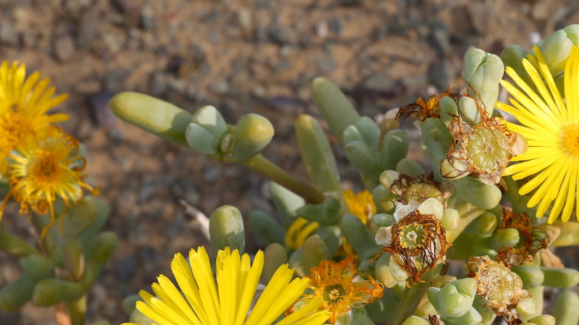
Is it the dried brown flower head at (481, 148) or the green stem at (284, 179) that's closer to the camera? dried brown flower head
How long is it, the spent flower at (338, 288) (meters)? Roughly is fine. 0.02
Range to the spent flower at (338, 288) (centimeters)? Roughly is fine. 21
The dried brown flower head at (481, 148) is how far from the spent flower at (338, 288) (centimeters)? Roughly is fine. 4
